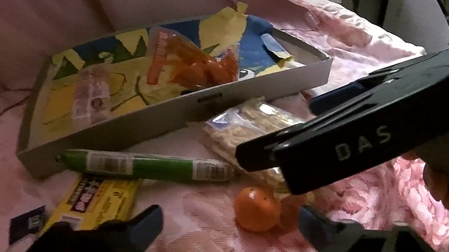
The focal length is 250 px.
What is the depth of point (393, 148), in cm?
7.5
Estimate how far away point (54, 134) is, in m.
0.22
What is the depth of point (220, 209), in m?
0.18
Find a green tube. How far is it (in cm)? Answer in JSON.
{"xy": [122, 164], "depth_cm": 16.8}
